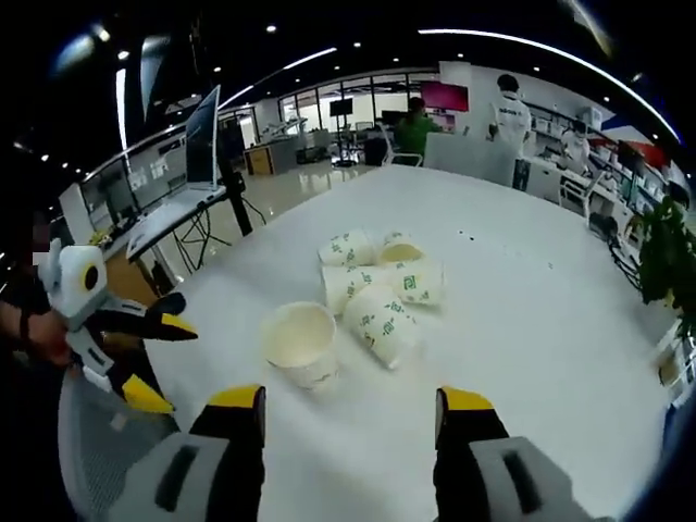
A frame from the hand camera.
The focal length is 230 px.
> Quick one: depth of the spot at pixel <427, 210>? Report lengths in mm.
578 mm.
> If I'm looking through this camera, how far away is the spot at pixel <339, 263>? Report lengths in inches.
14.3 in.
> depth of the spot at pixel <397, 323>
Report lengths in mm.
233 mm.
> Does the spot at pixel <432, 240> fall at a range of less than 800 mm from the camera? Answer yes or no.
Yes.
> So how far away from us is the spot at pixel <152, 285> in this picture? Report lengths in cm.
139.5 cm.
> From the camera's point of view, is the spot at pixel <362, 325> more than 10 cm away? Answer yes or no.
Yes.
